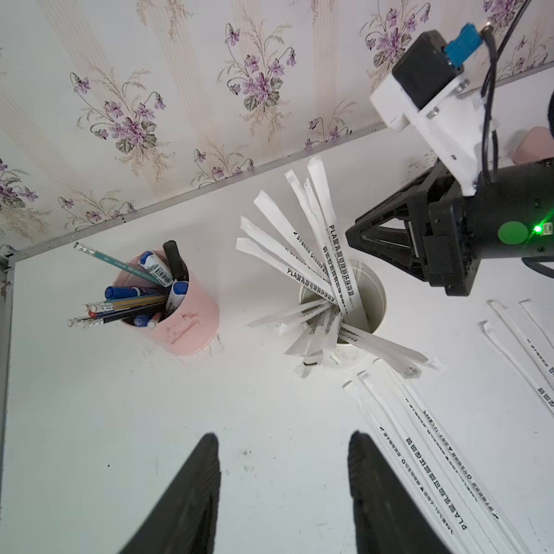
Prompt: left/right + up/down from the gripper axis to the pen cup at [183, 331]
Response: Left by 12.6 centimeters, then down by 13.6 centimeters

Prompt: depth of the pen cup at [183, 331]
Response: 36.8 centimeters

